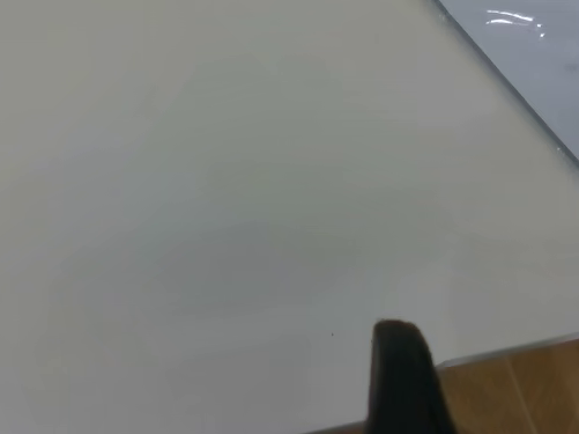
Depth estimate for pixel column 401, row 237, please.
49.7 centimeters.

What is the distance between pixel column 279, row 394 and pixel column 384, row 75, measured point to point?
Best guess: 26.1 centimeters.

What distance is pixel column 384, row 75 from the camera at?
I'd say 55.7 centimeters.

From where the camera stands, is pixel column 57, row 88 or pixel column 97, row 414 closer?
Pixel column 97, row 414 is the nearer one.

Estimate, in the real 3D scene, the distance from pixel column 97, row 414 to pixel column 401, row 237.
~23.2 centimeters

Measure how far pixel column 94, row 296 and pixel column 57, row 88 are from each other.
Estimated: 17.9 centimeters.

